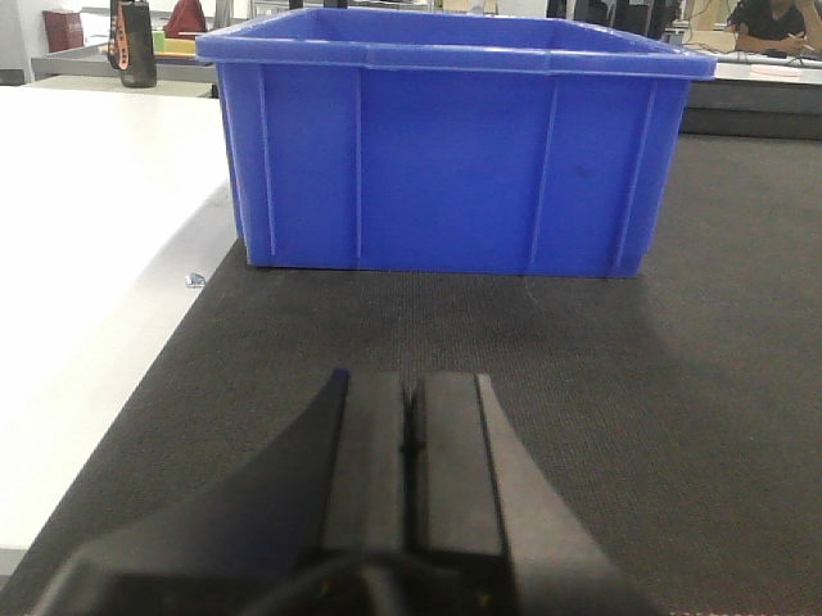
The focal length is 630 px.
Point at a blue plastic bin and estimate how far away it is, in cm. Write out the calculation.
Location: (401, 140)
Endpoints: (226, 135), (673, 148)
Size in the image = sqrt((673 - 226)**2 + (148 - 135)**2) = 447 px
True size ~ 32.0 cm
Distance = focal length * true size / size in the image = 630 * 32.0 / 447 = 45.1 cm
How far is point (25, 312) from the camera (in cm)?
46.4
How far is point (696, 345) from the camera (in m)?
0.418
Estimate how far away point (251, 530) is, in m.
0.069
